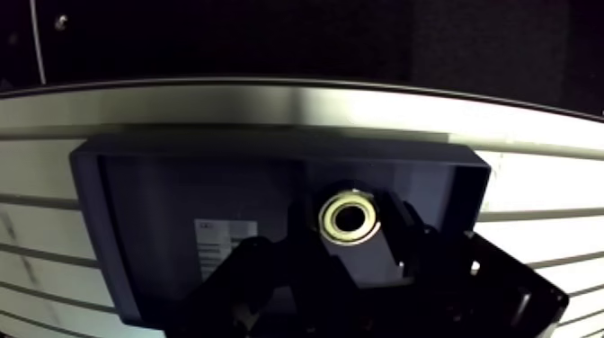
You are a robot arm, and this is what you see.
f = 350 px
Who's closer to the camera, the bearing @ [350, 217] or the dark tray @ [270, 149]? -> the dark tray
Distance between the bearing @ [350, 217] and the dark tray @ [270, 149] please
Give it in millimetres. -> ~58 mm
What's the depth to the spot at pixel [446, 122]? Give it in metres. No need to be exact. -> ~0.17 m
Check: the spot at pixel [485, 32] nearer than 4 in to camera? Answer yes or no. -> no
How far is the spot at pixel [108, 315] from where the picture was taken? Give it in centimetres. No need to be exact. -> ~24 cm
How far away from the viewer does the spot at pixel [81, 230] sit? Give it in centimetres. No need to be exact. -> ~20 cm
